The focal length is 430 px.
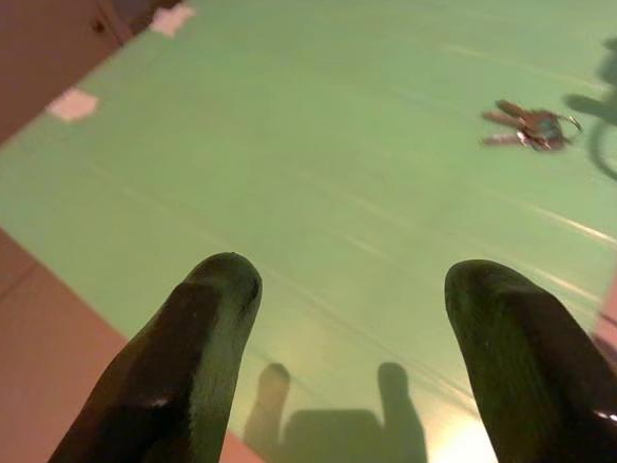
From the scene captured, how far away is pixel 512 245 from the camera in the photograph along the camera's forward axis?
0.816 feet

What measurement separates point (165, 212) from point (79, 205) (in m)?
0.077

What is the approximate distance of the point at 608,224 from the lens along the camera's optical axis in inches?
9.66

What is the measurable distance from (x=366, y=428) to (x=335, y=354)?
0.040 meters

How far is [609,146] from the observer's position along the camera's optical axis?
0.892 ft

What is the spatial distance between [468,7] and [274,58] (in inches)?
7.00

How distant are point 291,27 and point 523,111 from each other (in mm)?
231

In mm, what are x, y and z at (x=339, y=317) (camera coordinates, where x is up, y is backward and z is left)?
(-49, -242, -17)

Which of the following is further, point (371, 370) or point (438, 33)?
point (438, 33)

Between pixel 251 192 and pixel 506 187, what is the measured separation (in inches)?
6.64

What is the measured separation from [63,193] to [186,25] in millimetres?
225

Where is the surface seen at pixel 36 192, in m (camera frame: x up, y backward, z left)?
(0.032, -0.353, 0.220)

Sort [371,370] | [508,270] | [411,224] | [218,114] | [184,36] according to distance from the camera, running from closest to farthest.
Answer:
[508,270] → [371,370] → [411,224] → [218,114] → [184,36]

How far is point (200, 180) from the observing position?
12.63 inches

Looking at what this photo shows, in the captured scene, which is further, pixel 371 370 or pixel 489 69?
pixel 489 69

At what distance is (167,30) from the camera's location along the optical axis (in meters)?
0.458

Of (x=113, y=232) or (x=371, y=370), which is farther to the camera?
(x=113, y=232)

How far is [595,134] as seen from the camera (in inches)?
10.95

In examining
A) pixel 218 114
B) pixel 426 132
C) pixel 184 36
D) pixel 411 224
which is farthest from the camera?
pixel 184 36

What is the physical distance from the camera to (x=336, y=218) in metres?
0.279

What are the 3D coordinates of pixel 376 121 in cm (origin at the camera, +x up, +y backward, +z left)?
(8.1, -31.9, -5.0)

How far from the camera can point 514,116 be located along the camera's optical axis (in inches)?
11.71

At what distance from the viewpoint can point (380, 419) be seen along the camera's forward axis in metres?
0.211
